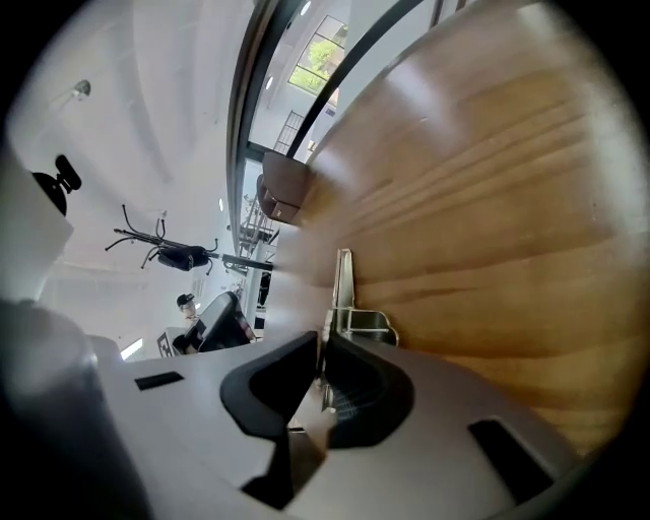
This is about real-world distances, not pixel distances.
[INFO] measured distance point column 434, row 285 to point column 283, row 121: 315in.
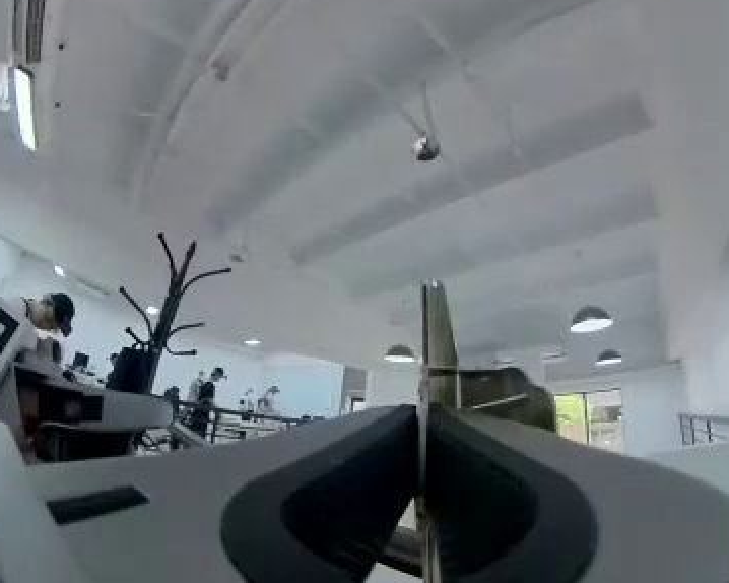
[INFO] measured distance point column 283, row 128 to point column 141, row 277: 120in.
